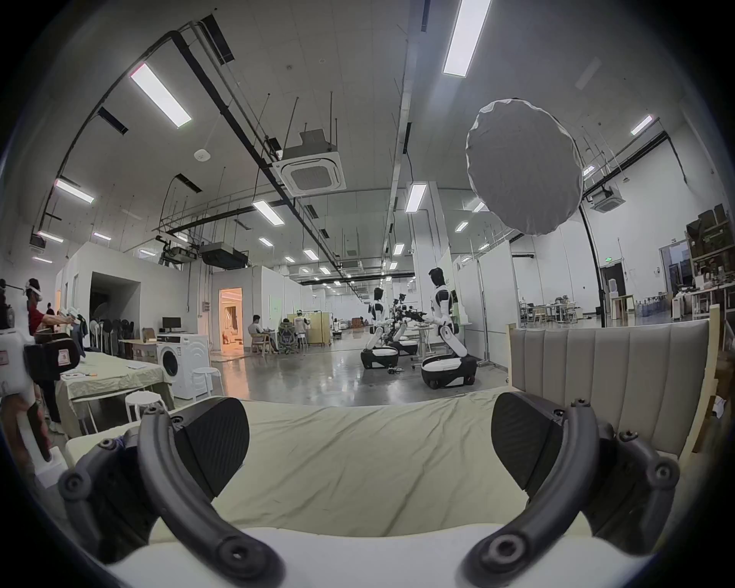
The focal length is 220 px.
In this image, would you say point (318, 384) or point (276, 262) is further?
point (276, 262)

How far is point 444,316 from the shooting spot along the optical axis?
8.509 feet

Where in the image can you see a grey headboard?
[608,369]

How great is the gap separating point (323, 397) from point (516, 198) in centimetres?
293.8

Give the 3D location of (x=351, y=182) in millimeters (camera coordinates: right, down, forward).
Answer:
(-521, -3649, 6535)

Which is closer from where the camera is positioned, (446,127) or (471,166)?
(471,166)

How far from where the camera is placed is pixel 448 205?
23.872ft

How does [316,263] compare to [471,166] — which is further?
[316,263]

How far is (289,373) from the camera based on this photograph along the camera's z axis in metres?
4.063

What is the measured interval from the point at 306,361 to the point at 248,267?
4.516 meters

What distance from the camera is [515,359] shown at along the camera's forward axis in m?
1.021

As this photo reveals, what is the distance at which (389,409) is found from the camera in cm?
104.2

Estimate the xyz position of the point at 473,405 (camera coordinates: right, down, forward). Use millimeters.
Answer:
(535, 561, 922)

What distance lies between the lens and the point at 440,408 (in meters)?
0.967

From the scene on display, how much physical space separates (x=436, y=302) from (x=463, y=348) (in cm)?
71.7

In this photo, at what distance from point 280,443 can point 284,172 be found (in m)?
3.542

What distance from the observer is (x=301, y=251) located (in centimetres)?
876.5

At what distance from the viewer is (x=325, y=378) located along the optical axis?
3665 mm
